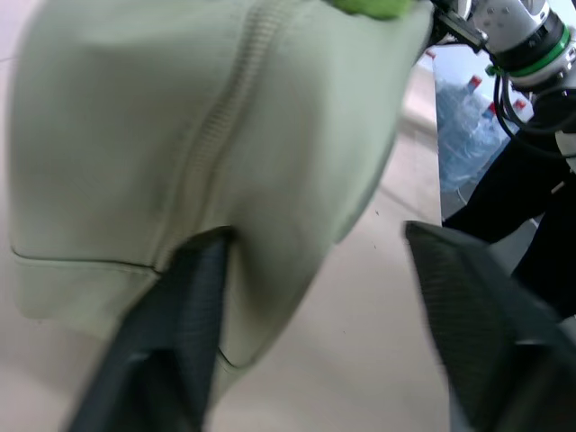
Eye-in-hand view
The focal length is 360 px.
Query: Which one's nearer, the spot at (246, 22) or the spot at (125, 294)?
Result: the spot at (246, 22)
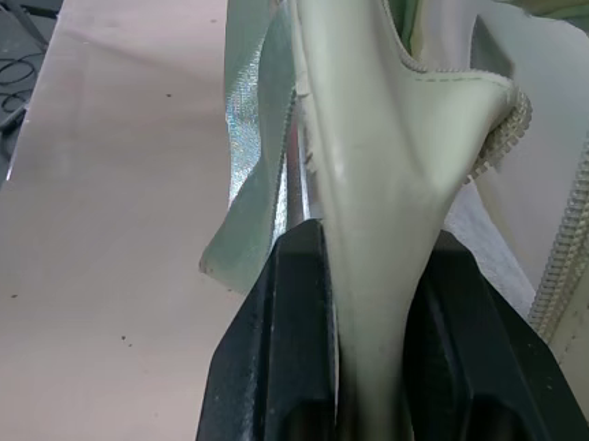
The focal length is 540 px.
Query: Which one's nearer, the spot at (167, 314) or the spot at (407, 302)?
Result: the spot at (407, 302)
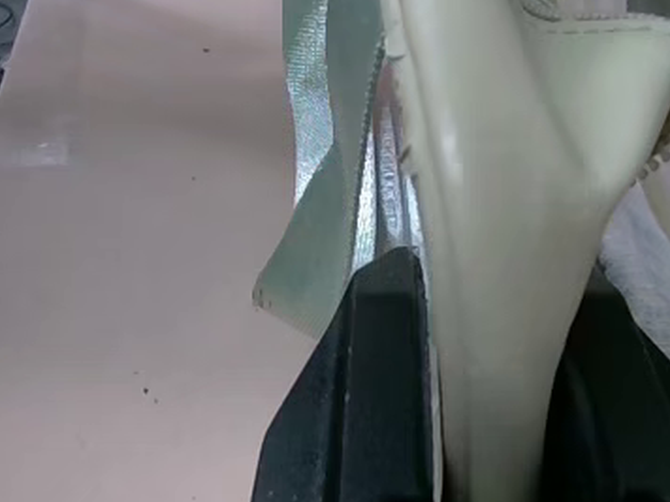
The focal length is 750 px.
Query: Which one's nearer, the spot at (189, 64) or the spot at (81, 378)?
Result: the spot at (81, 378)
